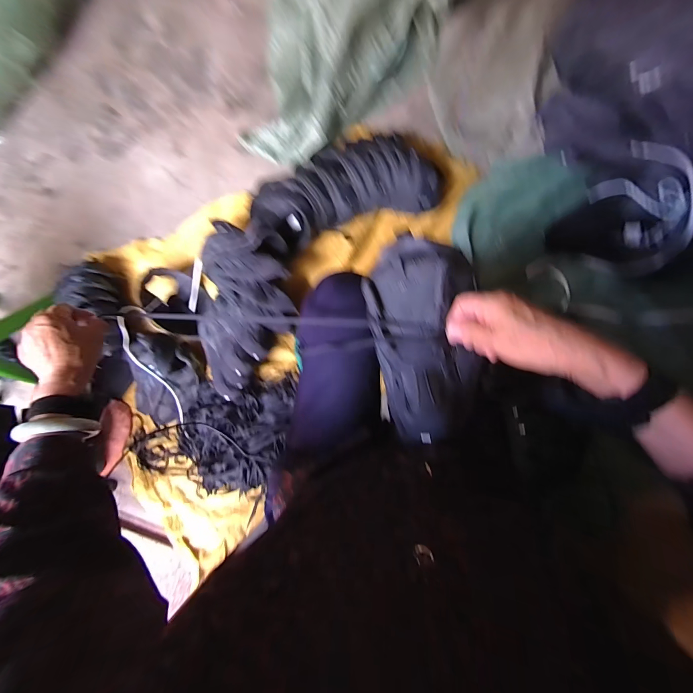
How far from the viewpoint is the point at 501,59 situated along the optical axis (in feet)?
2.63

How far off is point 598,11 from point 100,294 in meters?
1.28

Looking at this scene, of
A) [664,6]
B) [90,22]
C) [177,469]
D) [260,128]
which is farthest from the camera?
[90,22]

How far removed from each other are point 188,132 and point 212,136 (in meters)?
0.09

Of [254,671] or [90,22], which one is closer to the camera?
[254,671]

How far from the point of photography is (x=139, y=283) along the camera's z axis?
0.85 meters

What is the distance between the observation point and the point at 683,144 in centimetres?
53.0

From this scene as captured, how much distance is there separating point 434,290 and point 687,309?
0.84 metres

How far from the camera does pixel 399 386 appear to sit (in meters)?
0.38

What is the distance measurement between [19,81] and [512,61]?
4.984 ft

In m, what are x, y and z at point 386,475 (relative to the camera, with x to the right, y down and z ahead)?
(0.042, 0.135, 0.328)

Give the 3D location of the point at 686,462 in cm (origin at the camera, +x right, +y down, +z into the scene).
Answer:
(25.4, 8.7, 23.3)

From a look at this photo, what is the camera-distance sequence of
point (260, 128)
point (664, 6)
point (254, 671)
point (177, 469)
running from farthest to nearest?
point (177, 469)
point (260, 128)
point (664, 6)
point (254, 671)

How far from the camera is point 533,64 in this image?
0.78 meters

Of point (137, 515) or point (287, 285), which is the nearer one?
point (287, 285)

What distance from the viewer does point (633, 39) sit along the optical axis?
1.796 feet

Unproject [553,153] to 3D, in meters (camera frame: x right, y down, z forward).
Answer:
(0.515, -0.480, 0.779)

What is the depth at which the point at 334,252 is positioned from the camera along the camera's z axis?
821 mm

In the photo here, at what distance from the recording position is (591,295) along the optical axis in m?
0.79

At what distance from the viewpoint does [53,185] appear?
1.01 metres

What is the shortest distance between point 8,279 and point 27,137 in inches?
20.18

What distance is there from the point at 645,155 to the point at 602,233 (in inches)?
6.85
